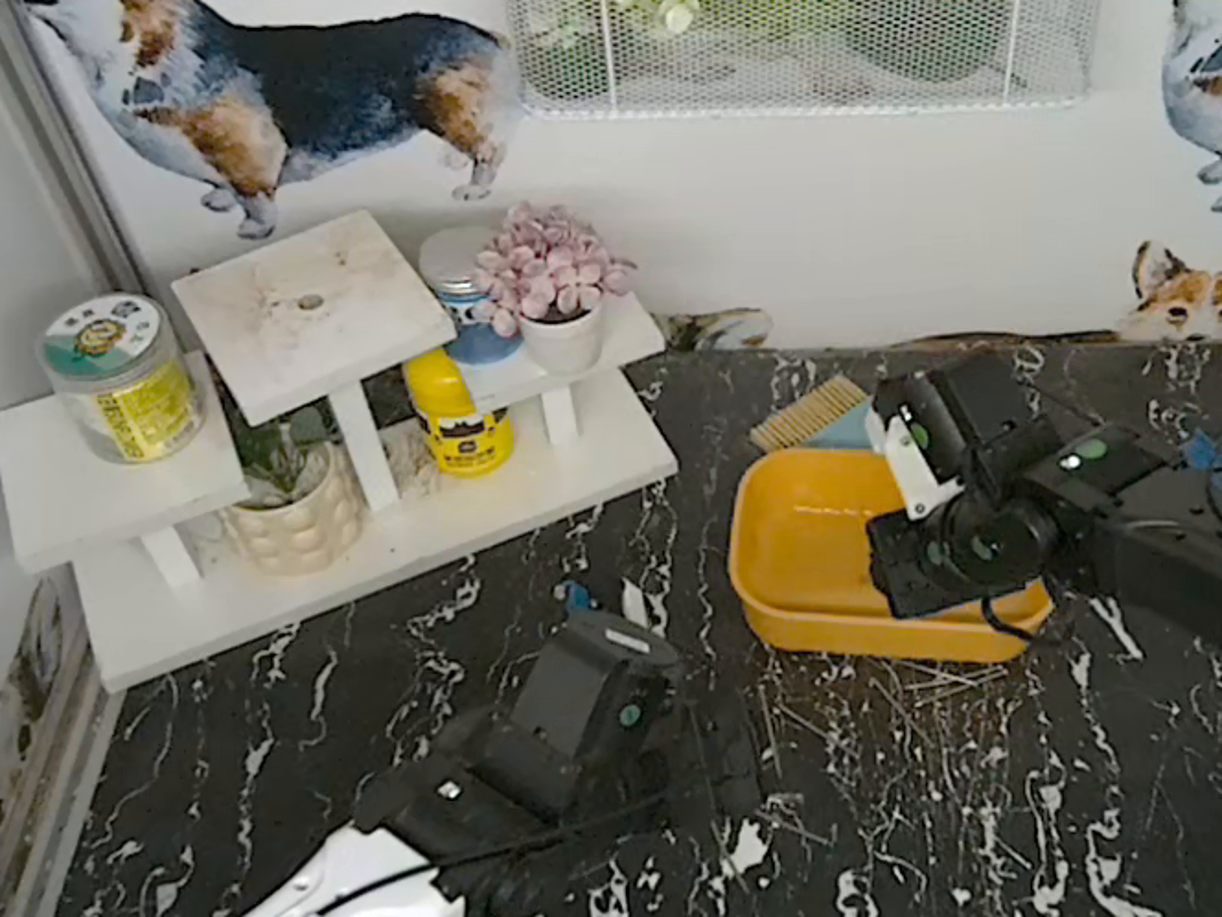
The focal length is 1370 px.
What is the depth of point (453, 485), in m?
1.129
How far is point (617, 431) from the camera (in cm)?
116.9
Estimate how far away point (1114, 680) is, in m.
1.028
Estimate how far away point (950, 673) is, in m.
1.025
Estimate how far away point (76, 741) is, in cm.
102.3
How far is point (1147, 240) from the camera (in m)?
1.207
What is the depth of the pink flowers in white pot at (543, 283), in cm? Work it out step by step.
Edge pixels: (485, 247), (601, 319)
Physical size: about 9.4 cm
Size in pixels = sqrt((601 - 485)^2 + (319 - 247)^2) = 137 px
Distance from the camera = focal length * physical size / size in pixels = 1370 * 9.4 / 137 = 94.0 cm
